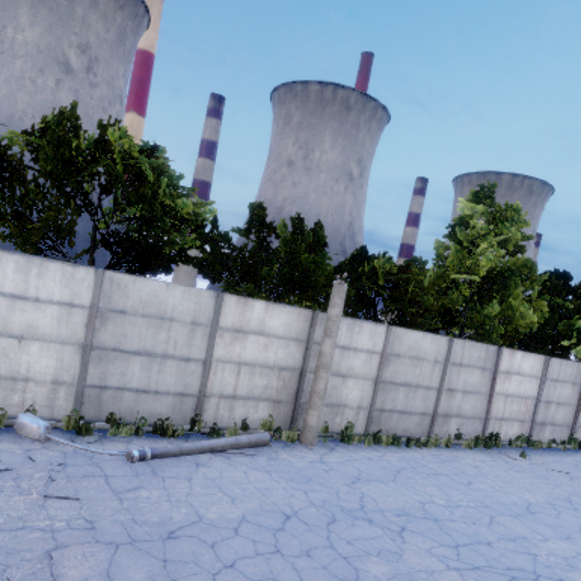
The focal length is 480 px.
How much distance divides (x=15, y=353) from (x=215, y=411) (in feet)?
16.6

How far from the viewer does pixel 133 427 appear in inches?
438

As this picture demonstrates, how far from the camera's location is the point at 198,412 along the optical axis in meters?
12.7

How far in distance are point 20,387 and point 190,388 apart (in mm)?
3972

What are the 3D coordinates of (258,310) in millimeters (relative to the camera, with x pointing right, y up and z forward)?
(-886, -638, 13425)

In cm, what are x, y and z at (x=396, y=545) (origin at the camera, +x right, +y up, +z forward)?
(189, -459, 818)

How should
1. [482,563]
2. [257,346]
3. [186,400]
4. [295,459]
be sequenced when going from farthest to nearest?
[257,346], [186,400], [295,459], [482,563]

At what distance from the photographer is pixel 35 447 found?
30.9 ft

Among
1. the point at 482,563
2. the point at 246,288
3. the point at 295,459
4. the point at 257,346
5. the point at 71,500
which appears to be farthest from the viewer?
the point at 246,288

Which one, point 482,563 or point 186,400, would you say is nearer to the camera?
point 482,563

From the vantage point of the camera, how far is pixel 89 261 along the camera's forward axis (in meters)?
17.3

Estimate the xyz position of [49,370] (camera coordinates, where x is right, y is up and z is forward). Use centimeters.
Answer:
(-558, -191, 1099)

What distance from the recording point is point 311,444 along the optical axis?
1318cm

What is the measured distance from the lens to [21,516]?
22.3ft

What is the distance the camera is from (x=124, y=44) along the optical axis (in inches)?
3074

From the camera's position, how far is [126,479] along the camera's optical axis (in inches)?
345

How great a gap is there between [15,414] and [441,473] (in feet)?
36.1

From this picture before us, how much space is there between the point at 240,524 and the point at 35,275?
705 centimetres

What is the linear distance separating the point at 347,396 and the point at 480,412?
254 inches

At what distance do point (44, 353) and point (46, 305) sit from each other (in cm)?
111

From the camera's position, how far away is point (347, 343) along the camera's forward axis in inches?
587

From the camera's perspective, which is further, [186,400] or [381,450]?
[381,450]

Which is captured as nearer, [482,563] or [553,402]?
[482,563]
